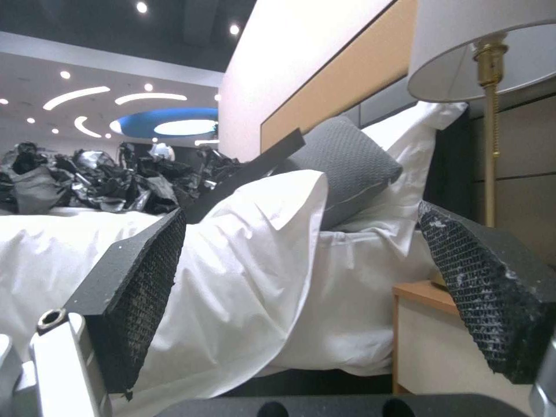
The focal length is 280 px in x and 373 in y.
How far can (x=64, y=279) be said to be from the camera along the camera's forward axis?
329 millimetres

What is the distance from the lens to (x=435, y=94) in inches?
20.46

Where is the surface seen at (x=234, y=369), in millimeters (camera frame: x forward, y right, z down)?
(431, -69, 183)

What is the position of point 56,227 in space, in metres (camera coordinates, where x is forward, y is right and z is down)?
(0.368, -0.294, 0.017)

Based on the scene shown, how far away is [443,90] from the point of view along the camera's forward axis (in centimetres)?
51.2

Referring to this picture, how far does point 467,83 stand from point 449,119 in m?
0.110

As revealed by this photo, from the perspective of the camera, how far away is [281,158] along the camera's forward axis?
0.648 meters

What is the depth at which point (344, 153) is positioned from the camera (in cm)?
67.7

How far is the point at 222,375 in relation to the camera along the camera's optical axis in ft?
1.373

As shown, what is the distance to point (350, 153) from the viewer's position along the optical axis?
67.3 centimetres

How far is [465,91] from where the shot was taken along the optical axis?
507 millimetres

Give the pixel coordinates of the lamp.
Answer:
(487, 64)
